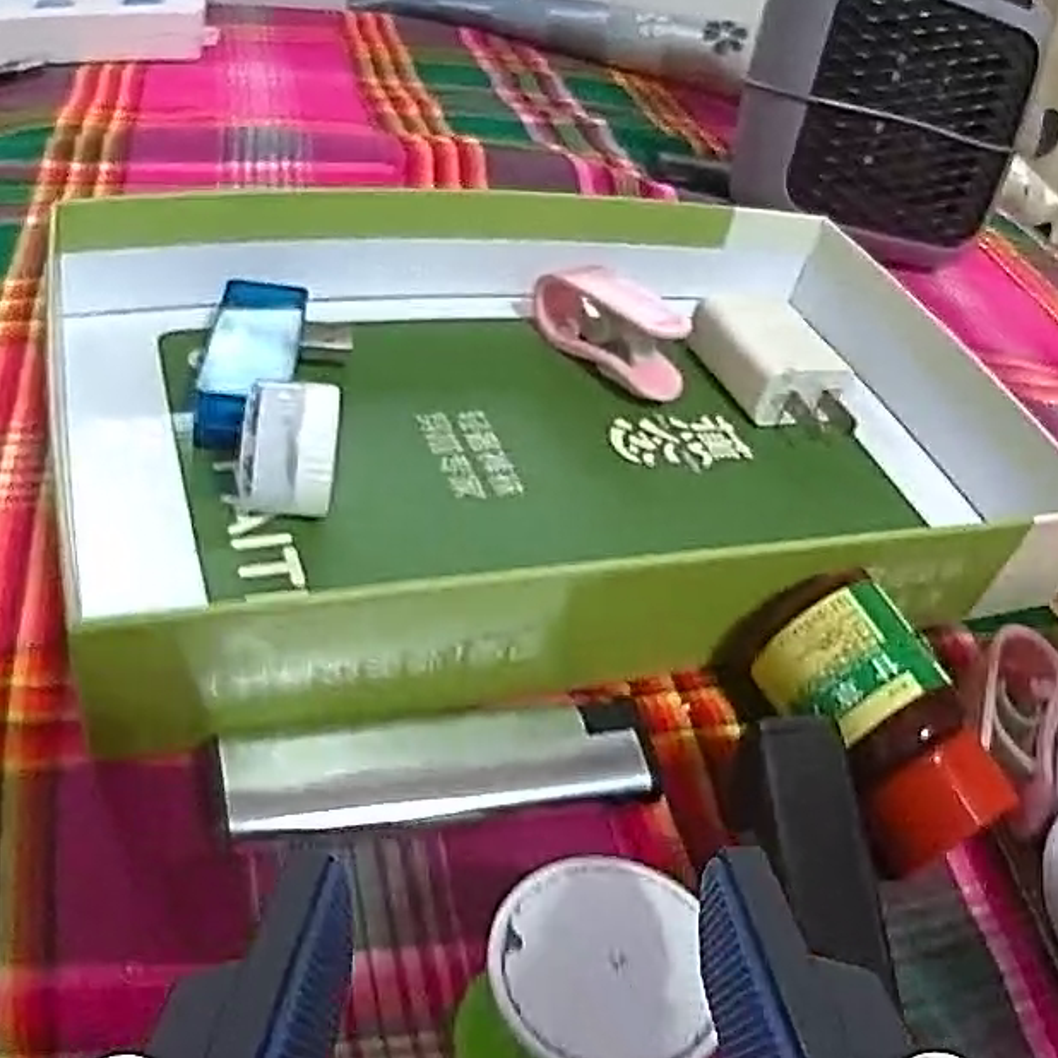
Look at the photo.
If the tray located at column 523, row 625 were slid to the green-based white-topped spool, which way would it move in the image, down or up?
[A] down
[B] up
[A] down
The tray located at column 523, row 625 is the destination. Which way should the small white jar be pushed: left or right?
[A] right
[B] left
[A] right
Image question: is the small white jar up or down from the flat silver case located at column 428, row 779?
[A] up
[B] down
[A] up
